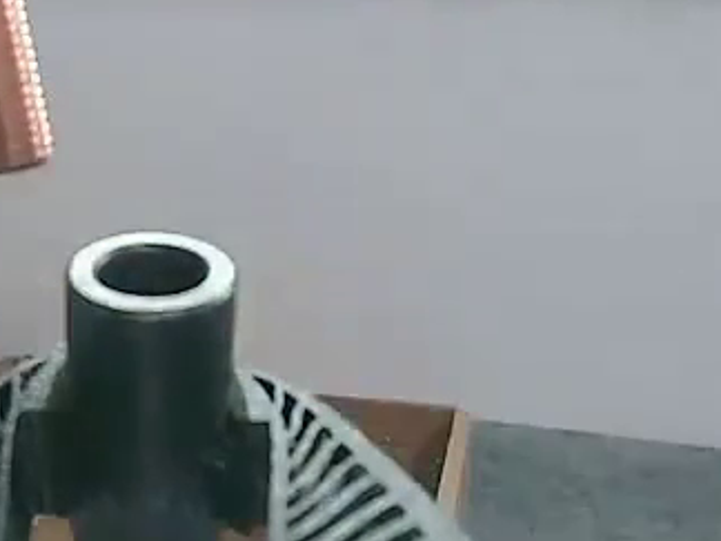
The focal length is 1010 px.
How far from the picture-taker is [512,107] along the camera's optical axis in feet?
1.39

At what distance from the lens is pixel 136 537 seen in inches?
4.43

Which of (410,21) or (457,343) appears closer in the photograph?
(410,21)

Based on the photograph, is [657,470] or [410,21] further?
[657,470]

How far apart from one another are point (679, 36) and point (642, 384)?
0.494 feet

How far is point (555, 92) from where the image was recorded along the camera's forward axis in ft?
1.37

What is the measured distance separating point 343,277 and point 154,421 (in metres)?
0.36

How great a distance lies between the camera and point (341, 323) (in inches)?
18.56

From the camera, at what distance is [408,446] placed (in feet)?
1.16

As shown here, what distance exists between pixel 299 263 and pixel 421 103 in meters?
0.09

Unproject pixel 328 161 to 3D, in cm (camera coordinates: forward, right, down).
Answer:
(44.1, -1.4, -4.7)

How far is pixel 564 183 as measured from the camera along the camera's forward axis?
43.2cm

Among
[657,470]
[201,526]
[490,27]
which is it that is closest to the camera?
[201,526]

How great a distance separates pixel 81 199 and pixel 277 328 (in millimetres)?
111

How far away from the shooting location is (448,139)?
1.413 ft

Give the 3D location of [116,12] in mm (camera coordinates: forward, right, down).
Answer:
(426, -106, -112)

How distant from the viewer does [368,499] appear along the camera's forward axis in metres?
0.10

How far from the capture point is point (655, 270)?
1.449 feet

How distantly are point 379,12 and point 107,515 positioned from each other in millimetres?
330

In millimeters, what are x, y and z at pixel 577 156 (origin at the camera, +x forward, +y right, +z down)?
(427, 88, -47)

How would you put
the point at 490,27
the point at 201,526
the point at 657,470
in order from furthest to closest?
the point at 657,470 → the point at 490,27 → the point at 201,526

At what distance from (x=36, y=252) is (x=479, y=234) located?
21.2 cm
